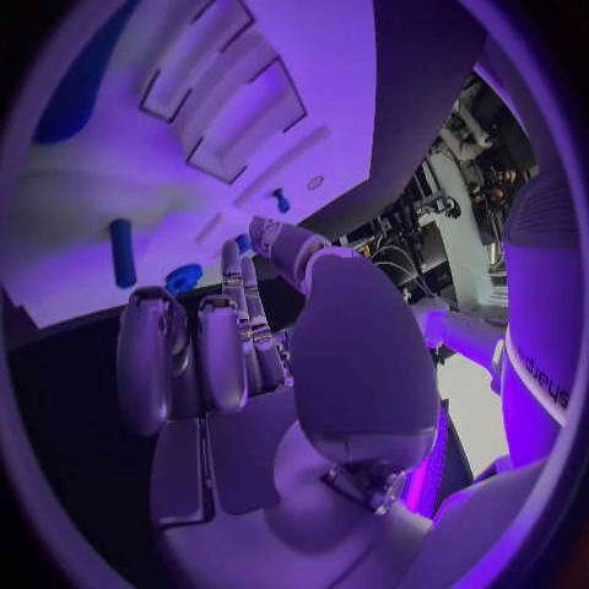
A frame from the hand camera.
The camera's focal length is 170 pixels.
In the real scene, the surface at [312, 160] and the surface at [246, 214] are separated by 4 inches, point to point.
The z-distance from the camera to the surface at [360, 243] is 62 inches.
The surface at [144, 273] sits 6 inches from the camera.
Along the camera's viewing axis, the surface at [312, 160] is 6 inches out.
